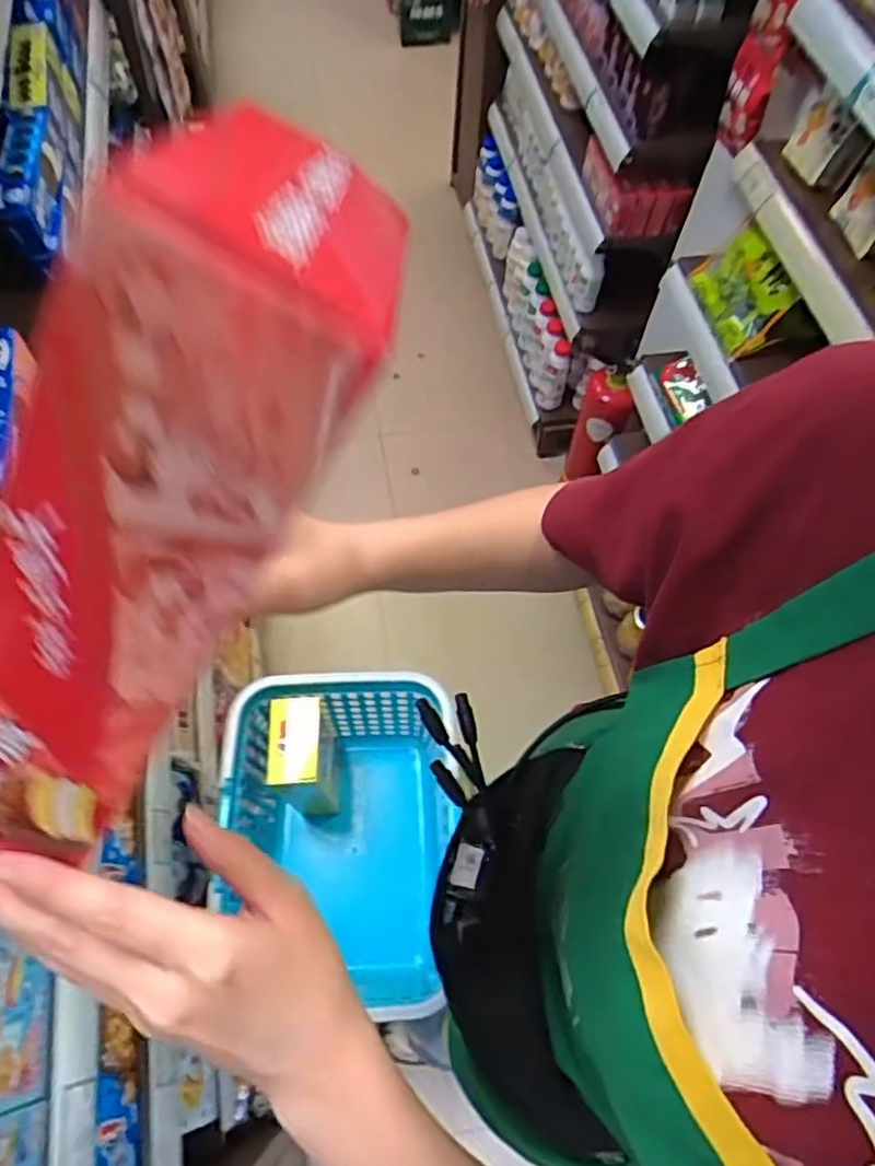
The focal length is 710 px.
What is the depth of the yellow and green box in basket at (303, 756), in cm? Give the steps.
Edge pixels: (306, 696), (305, 816)
Real size ≈ 16.6 cm
Apparent size = √((306 - 305)² + (816 - 696)²) = 120 px
Depth = focal length · real size / apparent size = 710 · 16.6 / 120 = 98.2 cm
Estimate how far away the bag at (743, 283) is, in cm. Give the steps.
Edge pixels: (710, 256), (765, 345)
Real size ≈ 15.3 cm
Apparent size = √((765 - 710)² + (345 - 256)²) = 105 px
Depth = focal length · real size / apparent size = 710 · 15.3 / 105 = 103.5 cm
